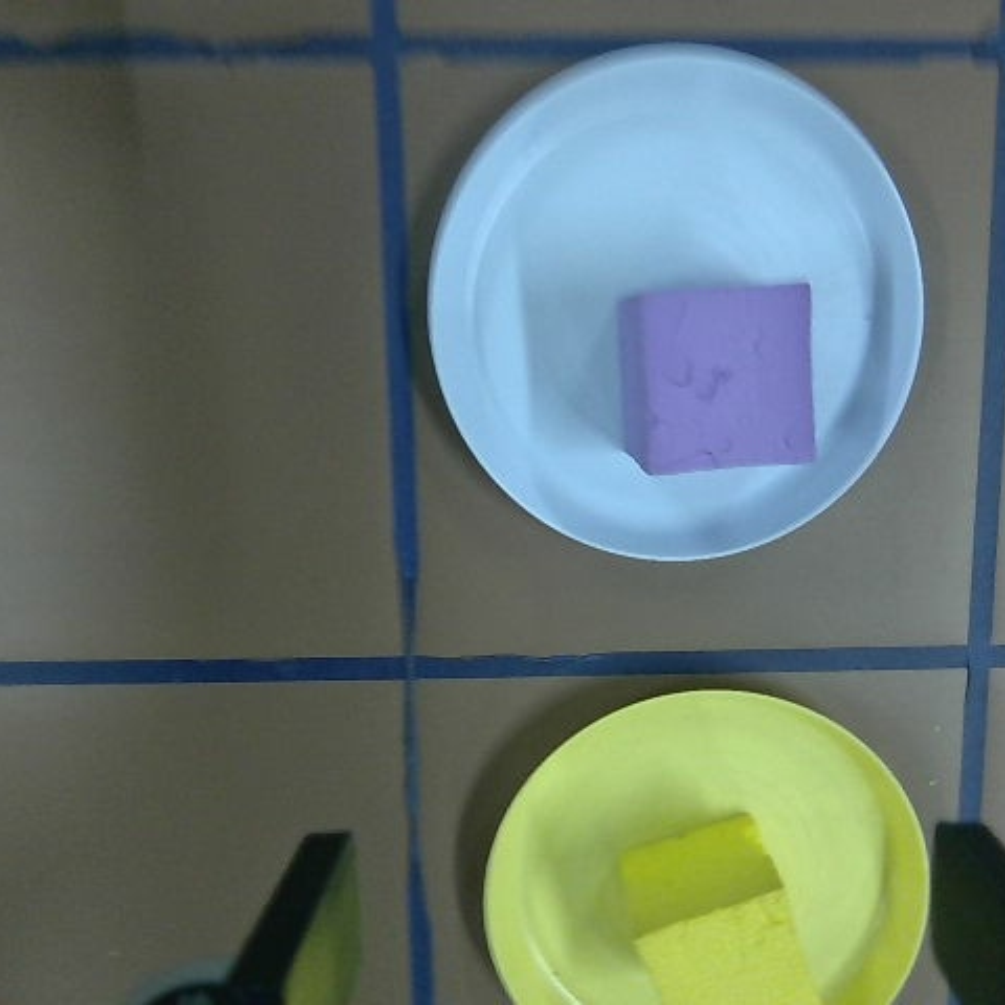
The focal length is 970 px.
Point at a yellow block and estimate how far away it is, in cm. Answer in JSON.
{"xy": [723, 920], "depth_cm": 36.8}
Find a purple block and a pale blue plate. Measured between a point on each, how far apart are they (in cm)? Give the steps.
Purple block: pixel (723, 375), depth ≈ 32.8 cm
Pale blue plate: pixel (518, 315), depth ≈ 38.4 cm
Gap in the image plane ≈ 7.9 cm
Depth gap = 38.4 - 32.8 = 5.6 cm
Straight-line distance = √(gap in the image plane² + depth gap²) = √(7.9² + 5.6²) = 9.7 cm
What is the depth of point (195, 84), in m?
0.37
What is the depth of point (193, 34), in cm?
36.5
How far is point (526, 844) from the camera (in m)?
0.42
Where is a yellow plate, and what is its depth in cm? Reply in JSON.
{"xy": [583, 836], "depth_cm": 42.3}
